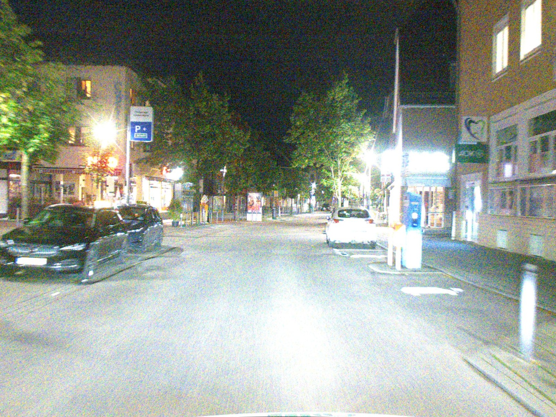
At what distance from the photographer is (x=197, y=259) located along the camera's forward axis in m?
15.9

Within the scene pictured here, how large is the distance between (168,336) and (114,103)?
109 feet

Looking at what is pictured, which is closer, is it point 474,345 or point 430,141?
point 474,345

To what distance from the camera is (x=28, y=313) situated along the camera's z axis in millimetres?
8139

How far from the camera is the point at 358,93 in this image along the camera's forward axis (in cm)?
4010

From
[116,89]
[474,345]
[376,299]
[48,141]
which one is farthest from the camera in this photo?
[116,89]

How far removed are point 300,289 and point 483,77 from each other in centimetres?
1531

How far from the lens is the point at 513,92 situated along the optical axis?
18.9 m

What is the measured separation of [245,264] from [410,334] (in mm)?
8187

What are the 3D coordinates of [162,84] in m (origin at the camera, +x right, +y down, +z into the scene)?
(-8.87, -9.07, 43.12)

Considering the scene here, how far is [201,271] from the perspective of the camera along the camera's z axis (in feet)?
43.5

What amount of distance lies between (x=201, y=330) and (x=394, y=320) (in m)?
2.60

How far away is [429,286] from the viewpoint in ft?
35.2

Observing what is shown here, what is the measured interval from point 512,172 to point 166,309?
14.6 metres

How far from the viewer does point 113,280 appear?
11525 mm

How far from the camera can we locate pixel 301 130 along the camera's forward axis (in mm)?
36729

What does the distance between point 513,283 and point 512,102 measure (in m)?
10.0

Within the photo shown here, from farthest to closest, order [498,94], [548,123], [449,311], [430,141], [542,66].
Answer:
[430,141]
[498,94]
[548,123]
[542,66]
[449,311]

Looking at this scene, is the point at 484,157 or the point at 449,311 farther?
the point at 484,157

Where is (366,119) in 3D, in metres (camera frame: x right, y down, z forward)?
(6.26, -6.00, 39.74)

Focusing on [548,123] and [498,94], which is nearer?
[548,123]

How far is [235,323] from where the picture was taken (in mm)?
7451

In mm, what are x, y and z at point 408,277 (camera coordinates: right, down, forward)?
(2842, 1421, 12199)
